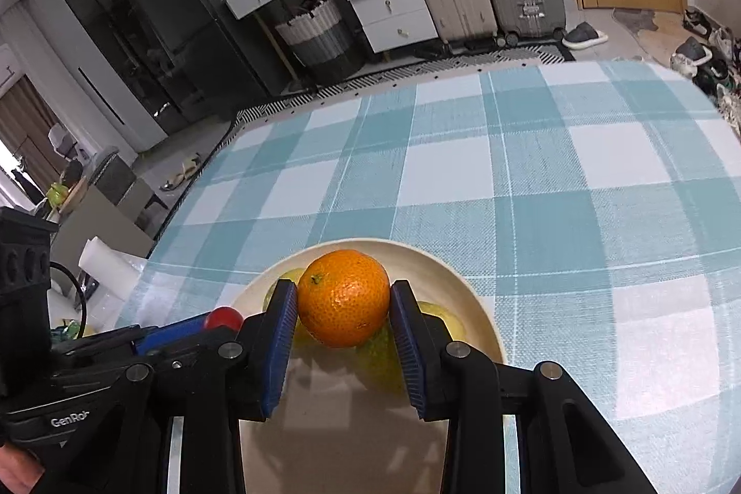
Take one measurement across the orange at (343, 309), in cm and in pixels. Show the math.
Physical size ≈ 3.8 cm
Edges: (343, 250), (343, 347)
Size in the image = 347 − 250 = 97 px
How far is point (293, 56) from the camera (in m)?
1.750
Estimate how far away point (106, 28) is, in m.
1.688
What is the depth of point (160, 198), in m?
1.586
